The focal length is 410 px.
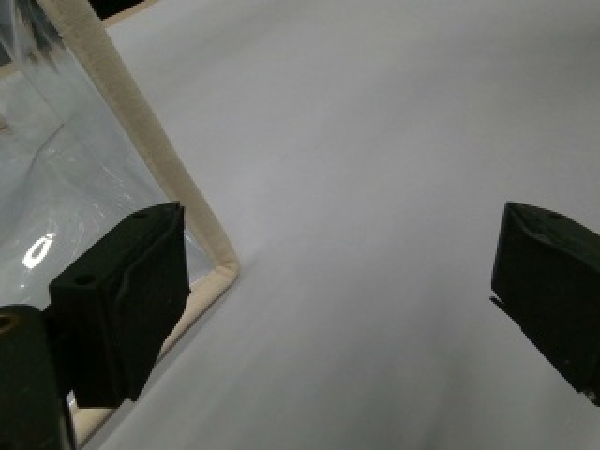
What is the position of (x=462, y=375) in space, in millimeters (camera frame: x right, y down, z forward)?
(53, 50, 132)

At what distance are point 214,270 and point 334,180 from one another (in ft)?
0.253

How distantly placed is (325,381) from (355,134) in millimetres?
143

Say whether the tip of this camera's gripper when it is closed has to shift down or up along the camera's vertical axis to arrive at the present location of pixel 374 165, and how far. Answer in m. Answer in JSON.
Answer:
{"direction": "up", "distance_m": 0.033}

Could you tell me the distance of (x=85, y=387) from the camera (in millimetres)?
73

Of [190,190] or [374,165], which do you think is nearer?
[190,190]

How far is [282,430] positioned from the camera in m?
0.128

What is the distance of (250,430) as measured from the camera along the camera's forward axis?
130mm

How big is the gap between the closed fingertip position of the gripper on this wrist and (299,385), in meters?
0.060

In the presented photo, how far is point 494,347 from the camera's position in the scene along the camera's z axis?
0.136 metres

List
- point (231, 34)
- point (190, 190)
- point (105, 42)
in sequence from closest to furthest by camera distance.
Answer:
point (105, 42) < point (190, 190) < point (231, 34)

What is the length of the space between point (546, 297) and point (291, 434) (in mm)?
87

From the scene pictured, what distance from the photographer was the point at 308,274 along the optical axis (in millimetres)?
169

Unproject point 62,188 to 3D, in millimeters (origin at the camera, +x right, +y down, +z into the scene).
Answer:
(-134, -21, 234)

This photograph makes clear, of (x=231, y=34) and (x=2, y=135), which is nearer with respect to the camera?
(x=2, y=135)

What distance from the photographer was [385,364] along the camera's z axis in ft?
0.453

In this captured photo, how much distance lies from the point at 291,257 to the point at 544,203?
115 millimetres

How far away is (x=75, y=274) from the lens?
7.1cm

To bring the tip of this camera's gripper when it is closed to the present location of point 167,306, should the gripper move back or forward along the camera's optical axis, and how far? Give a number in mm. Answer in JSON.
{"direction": "back", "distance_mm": 21}

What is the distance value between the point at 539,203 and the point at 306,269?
10.8 centimetres

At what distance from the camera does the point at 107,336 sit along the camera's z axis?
0.229ft

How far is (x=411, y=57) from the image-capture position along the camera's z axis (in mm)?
286

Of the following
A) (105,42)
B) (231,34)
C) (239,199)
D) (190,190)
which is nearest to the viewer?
(105,42)

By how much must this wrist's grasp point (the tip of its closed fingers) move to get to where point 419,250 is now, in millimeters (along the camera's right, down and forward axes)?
(36, 9, 58)

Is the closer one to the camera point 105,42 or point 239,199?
point 105,42

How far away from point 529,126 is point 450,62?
8.5cm

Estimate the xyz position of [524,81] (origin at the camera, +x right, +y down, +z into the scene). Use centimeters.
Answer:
(13.9, -8.9, 24.7)
